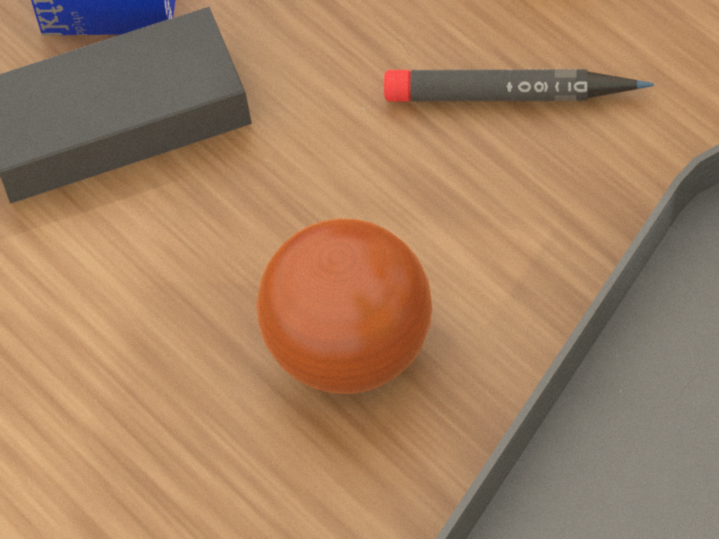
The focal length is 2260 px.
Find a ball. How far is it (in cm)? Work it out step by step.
Pixel: (344, 306)
Edges: (274, 358), (414, 253)
Size in pixels = √((414 − 274)² + (358 − 253)²) = 175 px
True size ≈ 5.6 cm
Depth = focal length × true size ÷ size in pixels = 2260 × 5.6 ÷ 175 = 72.3 cm
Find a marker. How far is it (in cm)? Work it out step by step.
Pixel: (503, 85)
Edges: (384, 85), (653, 84)
Size in pixels = √((653 − 384)² + (85 − 84)²) = 269 px
True size ≈ 9.5 cm
Depth = focal length × true size ÷ size in pixels = 2260 × 9.5 ÷ 269 = 79.8 cm
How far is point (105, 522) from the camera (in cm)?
72.8
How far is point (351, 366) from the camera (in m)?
0.71
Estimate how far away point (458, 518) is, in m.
0.69
